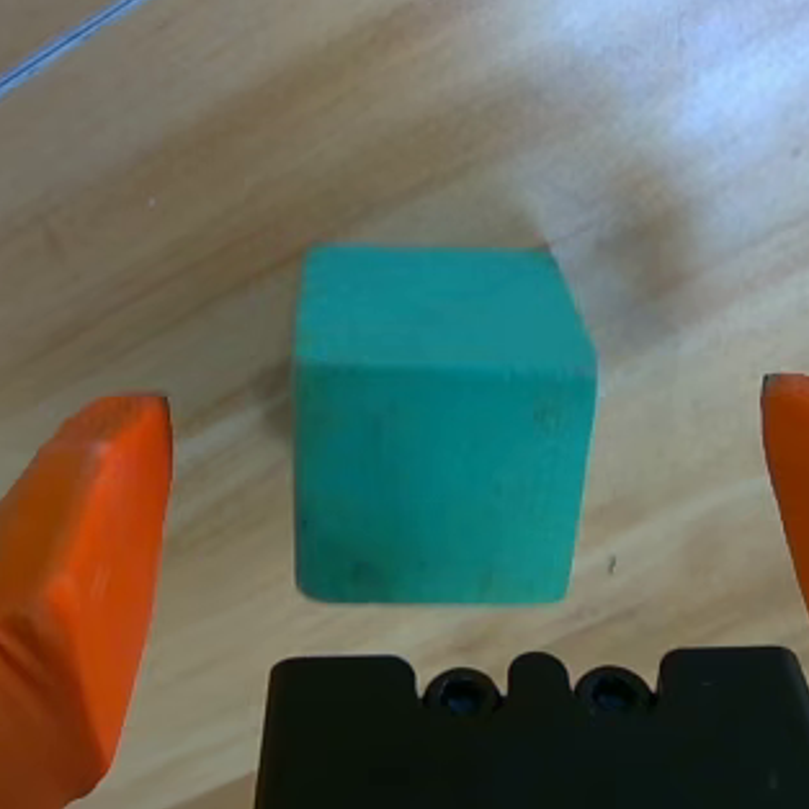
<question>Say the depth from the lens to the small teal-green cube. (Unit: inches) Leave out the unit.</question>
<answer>5</answer>
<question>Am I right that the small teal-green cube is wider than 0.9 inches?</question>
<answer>yes</answer>
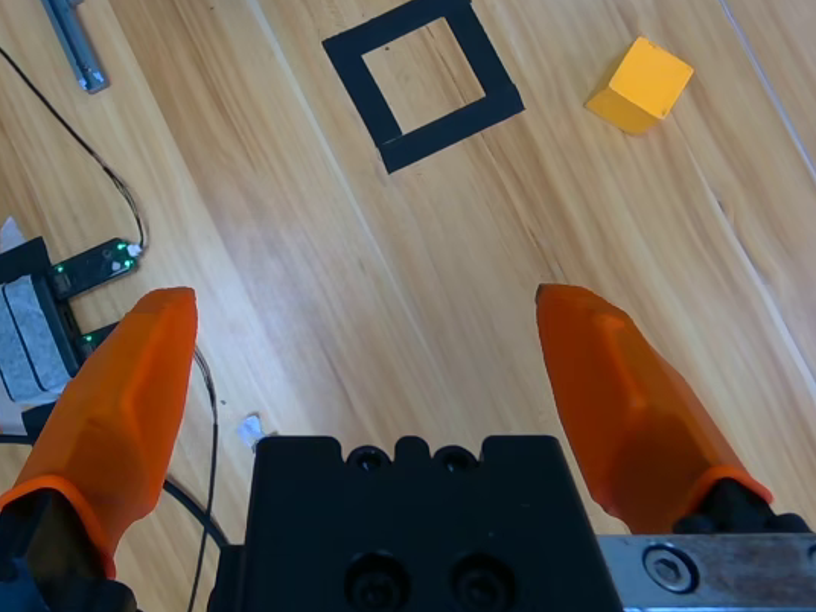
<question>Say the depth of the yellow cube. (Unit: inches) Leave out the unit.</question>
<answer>14</answer>
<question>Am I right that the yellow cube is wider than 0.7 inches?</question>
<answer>yes</answer>
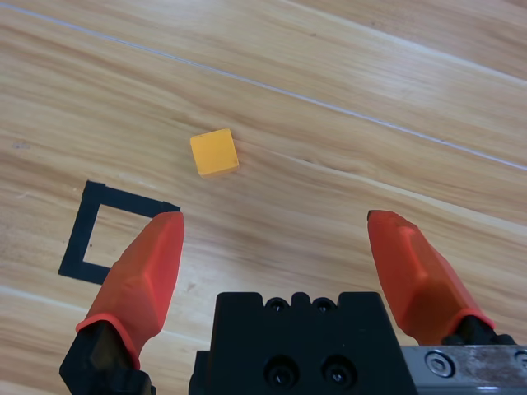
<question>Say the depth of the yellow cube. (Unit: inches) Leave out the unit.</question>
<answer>12</answer>
